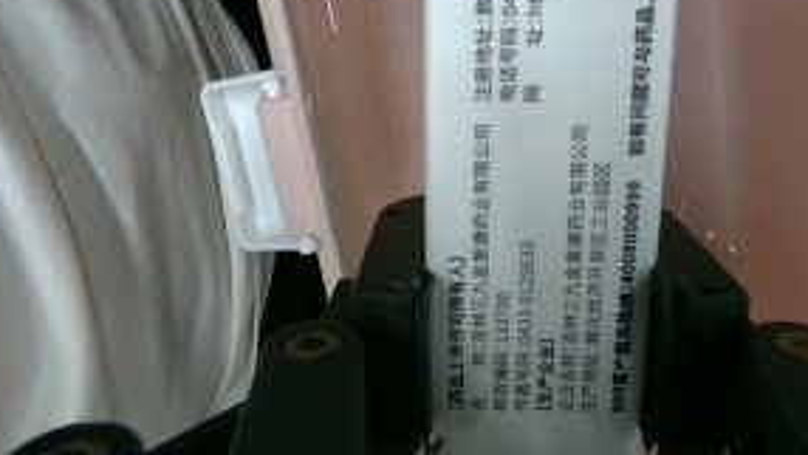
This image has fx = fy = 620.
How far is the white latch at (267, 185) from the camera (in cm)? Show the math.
Physical span ≈ 4.5 cm
Endpoints: (245, 78), (281, 249)
Span in the image = √((281 − 245)² + (249 − 78)²) = 175 px
Depth = focal length × physical span ÷ span in the image = 620 × 4.5 ÷ 175 = 15.9 cm
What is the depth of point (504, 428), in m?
0.081
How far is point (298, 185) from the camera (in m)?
0.141
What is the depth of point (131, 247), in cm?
25.7
